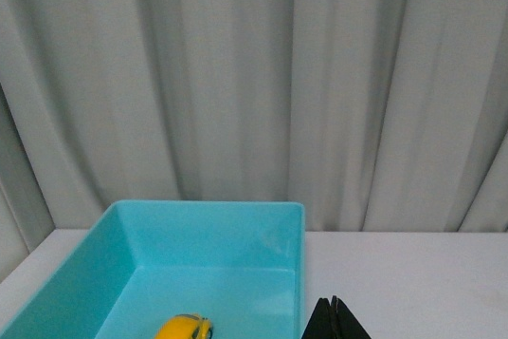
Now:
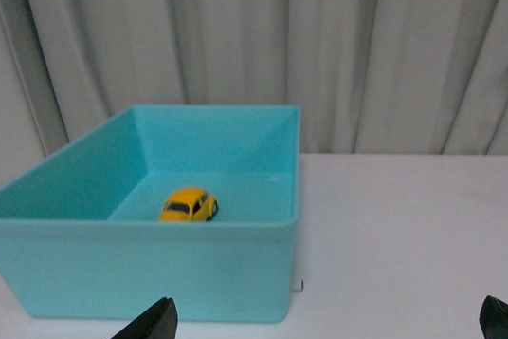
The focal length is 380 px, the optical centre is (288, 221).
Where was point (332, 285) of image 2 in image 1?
hidden
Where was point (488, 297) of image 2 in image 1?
on the gripper
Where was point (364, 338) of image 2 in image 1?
out of view
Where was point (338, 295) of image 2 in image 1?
hidden
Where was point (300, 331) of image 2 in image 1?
out of view
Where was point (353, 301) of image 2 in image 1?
hidden
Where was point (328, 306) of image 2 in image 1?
out of view
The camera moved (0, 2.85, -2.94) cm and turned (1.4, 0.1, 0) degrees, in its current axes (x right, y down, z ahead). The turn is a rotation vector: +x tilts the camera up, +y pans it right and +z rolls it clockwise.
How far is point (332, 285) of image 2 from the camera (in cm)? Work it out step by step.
Same point in image 1: hidden, so can't triangulate
Depth by eye ≈ 35.5 cm
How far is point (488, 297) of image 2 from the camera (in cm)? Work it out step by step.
Same point in image 1: it moves with the camera, so can't triangulate
Depth by eye ≈ 9.9 cm
